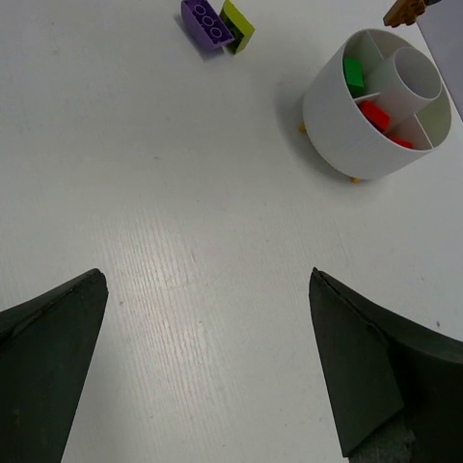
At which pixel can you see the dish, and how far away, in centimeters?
(339, 135), 39.1 centimeters

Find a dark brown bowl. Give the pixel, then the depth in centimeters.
dark brown bowl not visible

